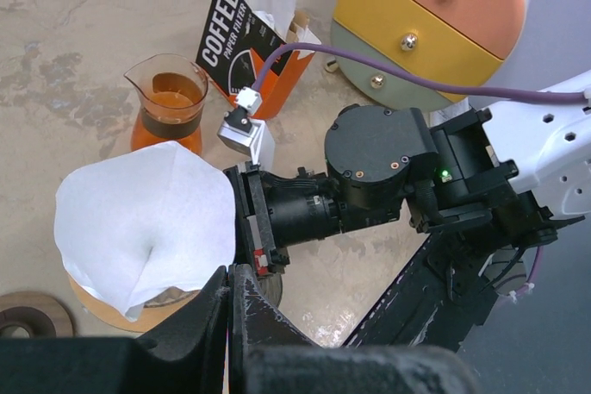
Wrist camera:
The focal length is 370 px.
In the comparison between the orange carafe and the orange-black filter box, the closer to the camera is the orange carafe.
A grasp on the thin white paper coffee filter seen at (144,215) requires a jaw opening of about 4.1 inches.
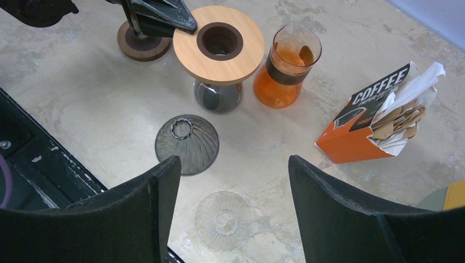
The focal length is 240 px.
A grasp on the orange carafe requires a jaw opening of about 2.5 inches.
